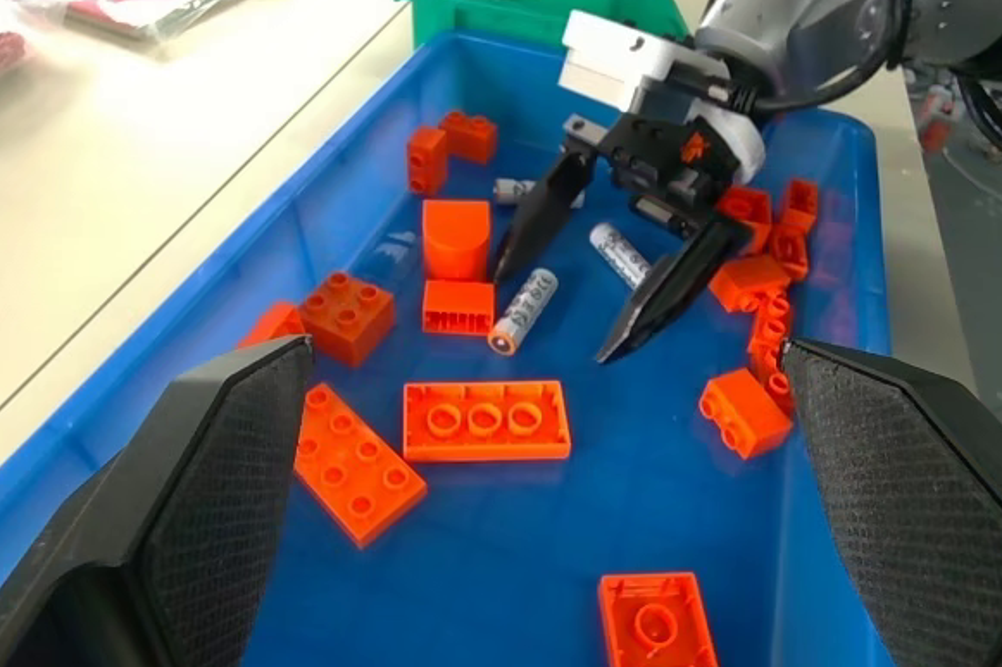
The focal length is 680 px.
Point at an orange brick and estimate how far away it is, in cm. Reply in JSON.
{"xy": [354, 473], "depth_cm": 23.1}
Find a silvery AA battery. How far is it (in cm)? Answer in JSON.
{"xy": [538, 288], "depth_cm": 29.4}
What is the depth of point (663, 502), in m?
0.24
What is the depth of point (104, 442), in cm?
19.5
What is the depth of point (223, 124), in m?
0.41
